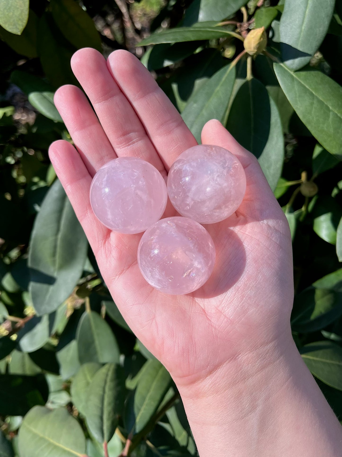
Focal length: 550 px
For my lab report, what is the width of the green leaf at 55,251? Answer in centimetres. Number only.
3.2
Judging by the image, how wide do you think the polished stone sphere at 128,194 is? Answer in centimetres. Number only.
3.8
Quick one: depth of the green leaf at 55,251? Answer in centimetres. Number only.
31.5
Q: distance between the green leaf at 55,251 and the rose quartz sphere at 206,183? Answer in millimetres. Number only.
100
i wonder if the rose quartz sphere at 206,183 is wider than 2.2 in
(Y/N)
N
